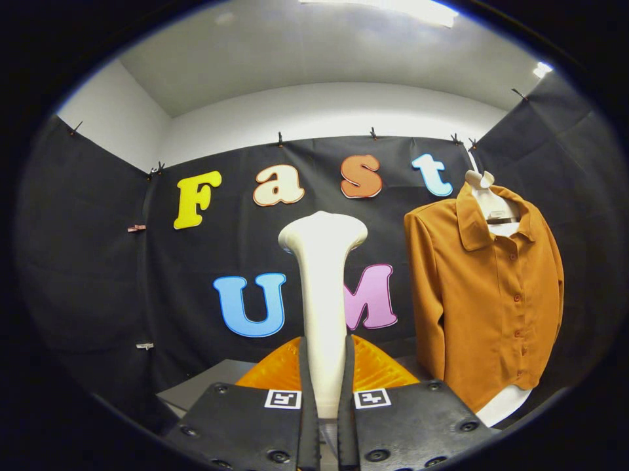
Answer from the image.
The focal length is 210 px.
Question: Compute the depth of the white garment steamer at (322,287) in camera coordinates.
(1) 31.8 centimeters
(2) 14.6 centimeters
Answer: (2) 14.6 centimeters

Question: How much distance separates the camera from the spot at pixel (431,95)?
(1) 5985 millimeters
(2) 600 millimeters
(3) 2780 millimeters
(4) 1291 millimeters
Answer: (4) 1291 millimeters

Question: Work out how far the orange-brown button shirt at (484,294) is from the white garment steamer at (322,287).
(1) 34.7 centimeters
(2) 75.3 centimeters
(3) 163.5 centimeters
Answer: (1) 34.7 centimeters

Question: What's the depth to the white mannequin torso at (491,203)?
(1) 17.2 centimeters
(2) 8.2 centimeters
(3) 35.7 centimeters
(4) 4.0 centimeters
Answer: (3) 35.7 centimeters

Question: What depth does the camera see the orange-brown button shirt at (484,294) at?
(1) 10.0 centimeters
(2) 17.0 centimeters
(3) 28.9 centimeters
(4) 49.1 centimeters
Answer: (3) 28.9 centimeters

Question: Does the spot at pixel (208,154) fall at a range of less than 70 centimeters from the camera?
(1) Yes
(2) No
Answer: (2) No

